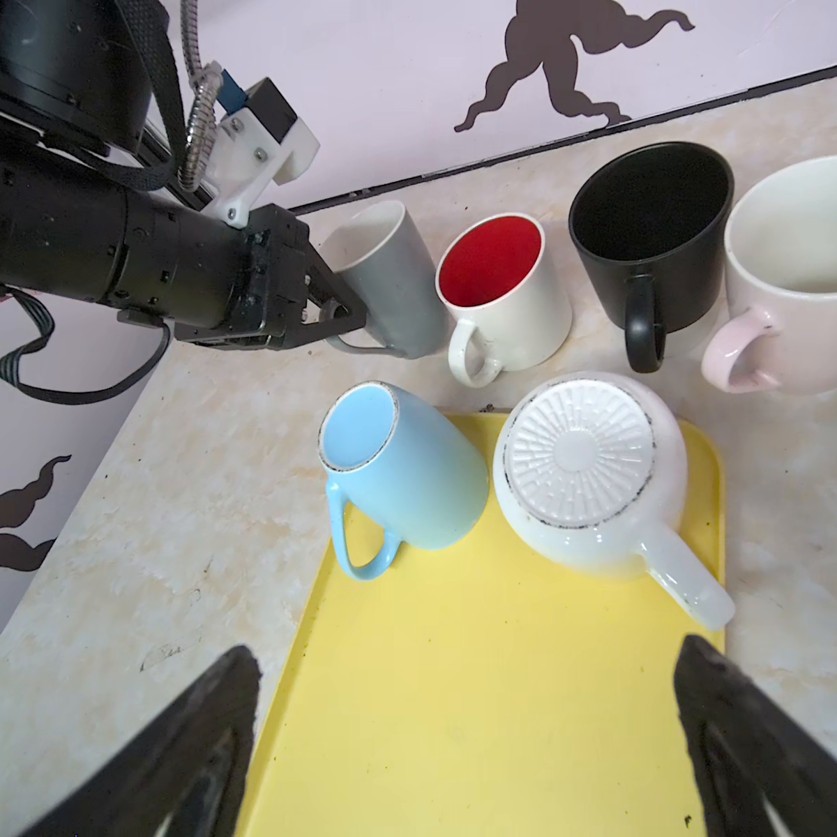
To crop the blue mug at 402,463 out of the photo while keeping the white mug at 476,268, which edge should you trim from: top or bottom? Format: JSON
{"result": "bottom"}
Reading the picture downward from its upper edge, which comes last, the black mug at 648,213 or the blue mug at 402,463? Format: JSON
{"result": "the blue mug"}
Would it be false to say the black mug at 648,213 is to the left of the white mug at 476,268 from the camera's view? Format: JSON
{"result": "yes"}
